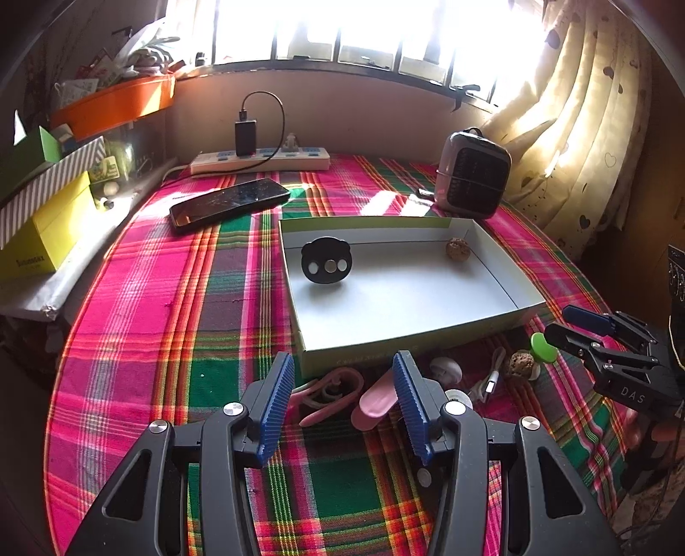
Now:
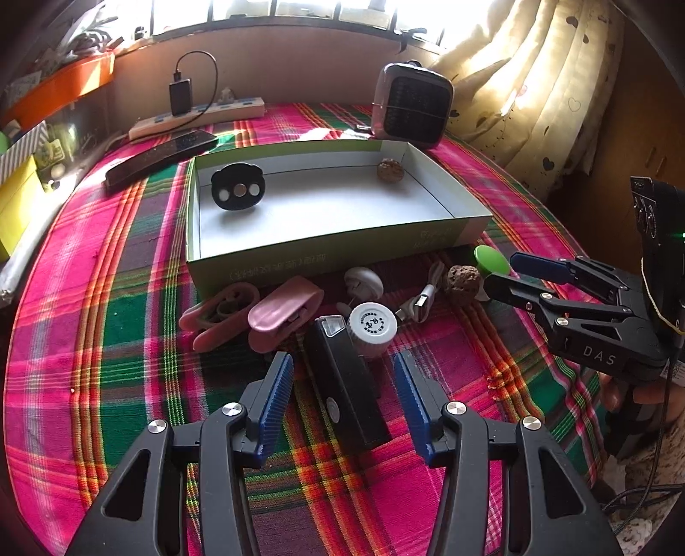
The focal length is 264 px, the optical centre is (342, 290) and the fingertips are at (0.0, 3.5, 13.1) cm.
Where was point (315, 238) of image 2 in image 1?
[412, 335]
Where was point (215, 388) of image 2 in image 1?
[318, 458]
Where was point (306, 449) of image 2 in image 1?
[394, 506]
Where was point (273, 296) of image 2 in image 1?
[378, 384]
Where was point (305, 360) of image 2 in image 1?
[396, 435]
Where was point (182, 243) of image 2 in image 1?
[271, 312]
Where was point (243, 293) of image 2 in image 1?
[347, 377]
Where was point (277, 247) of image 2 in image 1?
[381, 342]
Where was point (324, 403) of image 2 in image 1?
[414, 471]
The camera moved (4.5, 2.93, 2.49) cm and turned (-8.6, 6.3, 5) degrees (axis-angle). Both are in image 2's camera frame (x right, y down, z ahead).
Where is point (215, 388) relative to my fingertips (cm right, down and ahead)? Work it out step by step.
In image 1: (318, 458)
Lens distortion: too large to triangulate
Depth by eye: about 12.2 cm
Right of the camera: about -6.8 cm
Down from the camera: about 5.2 cm
Offset = (right, down, depth) - fingertips = (-6.8, 5.2, 12.2) - (0.0, 3.5, 13.1) = (-6.8, 1.7, -0.9) cm
Would the fingertips close on that exact spot? no
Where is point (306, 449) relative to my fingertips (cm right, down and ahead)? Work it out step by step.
In image 1: (394, 506)
Lens distortion: too large to triangulate
Depth by eye: about 11.2 cm
Right of the camera: about -1.8 cm
Down from the camera: about 7.8 cm
Offset = (right, down, depth) - fingertips = (-1.8, 7.8, 11.2) - (0.0, 3.5, 13.1) = (-1.8, 4.3, -1.9) cm
Would the fingertips close on that exact spot? no
